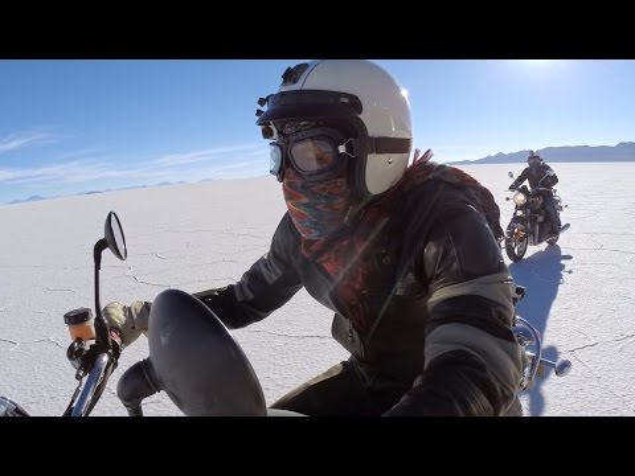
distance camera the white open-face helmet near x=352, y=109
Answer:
110.2 cm
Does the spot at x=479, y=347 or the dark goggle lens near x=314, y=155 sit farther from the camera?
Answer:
the dark goggle lens near x=314, y=155
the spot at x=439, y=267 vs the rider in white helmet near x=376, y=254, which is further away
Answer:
the rider in white helmet near x=376, y=254
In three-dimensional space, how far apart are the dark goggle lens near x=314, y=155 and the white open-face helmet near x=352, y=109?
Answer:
12.0 cm
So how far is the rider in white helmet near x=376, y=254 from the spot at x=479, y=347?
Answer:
30.8 cm
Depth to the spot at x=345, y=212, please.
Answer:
111.9 cm
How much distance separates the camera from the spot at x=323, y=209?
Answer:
110.6 cm
